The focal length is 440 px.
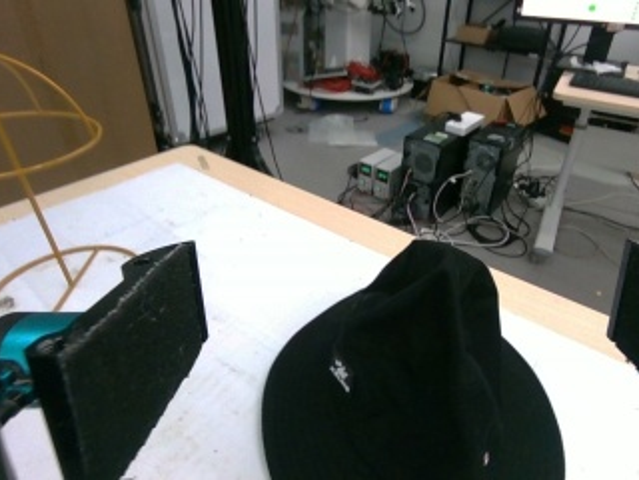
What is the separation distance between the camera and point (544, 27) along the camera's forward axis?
2670 millimetres

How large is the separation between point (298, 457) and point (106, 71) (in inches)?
81.67

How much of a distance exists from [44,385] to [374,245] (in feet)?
1.865

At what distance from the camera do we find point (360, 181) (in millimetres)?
2066

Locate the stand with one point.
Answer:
[16, 171]

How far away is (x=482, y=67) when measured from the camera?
318.0 centimetres

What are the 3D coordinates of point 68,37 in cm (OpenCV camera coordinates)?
(-99.9, -81.4, 182.6)

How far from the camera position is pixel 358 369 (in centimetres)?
30.7

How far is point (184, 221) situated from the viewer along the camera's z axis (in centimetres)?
64.0

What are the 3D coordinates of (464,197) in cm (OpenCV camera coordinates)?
(63.8, -18.9, 186.0)

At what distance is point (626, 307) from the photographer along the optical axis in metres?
0.084

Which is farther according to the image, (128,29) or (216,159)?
(128,29)

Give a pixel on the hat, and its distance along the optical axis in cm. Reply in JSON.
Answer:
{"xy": [416, 391], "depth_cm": 28.6}

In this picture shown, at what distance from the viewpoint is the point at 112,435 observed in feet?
0.202

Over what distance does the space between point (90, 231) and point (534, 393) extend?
0.583 metres

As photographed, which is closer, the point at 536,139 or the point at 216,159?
the point at 216,159

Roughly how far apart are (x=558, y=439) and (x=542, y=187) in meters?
1.979

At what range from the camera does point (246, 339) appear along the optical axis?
1.483 ft

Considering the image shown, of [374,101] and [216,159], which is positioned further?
[374,101]
